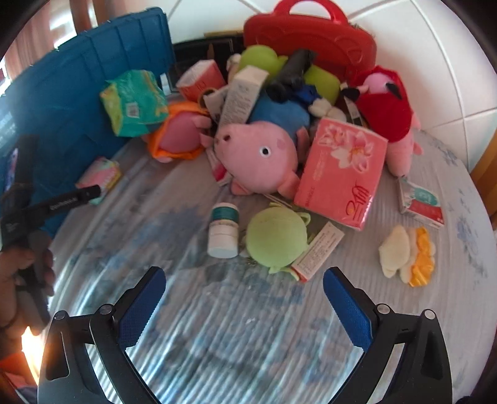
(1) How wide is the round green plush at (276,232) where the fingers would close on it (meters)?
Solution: Maybe 0.064 meters.
